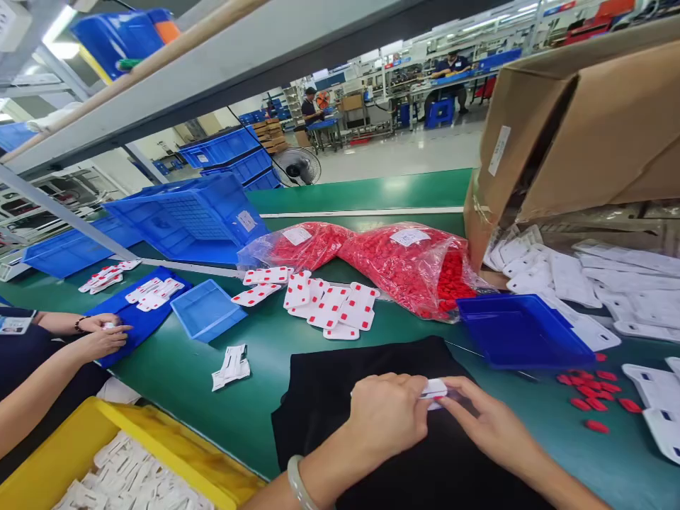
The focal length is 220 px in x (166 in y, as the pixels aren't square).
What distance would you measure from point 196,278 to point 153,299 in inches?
5.94

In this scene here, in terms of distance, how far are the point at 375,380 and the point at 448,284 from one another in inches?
12.61

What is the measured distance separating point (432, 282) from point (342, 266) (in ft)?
0.892

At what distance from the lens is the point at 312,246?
64.6cm

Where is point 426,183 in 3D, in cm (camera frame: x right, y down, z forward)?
(209.1, -236.0, 594.8)

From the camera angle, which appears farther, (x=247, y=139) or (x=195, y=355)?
(x=247, y=139)

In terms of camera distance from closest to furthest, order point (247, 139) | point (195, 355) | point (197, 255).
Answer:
point (195, 355) < point (197, 255) < point (247, 139)

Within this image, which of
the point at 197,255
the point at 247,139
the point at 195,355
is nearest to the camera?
the point at 195,355

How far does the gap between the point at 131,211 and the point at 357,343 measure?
3.085 ft

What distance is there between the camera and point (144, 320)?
57.6 centimetres

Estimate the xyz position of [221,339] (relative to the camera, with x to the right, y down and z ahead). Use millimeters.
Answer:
(-285, 269, 491)

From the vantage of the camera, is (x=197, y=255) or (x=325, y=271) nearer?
(x=325, y=271)

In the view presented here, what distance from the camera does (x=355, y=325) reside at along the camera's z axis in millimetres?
458

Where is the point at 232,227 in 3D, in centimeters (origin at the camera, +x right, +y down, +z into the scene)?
(-29.9, -10.2, 57.8)

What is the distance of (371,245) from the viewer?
560 millimetres

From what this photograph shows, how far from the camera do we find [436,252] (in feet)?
1.534

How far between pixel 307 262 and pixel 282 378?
373mm

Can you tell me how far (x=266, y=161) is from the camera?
161.0 centimetres

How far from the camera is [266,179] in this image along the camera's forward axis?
65.30 inches

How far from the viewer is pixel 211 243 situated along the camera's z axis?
0.963 meters

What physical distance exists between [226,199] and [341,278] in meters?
0.424

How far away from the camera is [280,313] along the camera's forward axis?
524 millimetres

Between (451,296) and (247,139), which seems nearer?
(451,296)
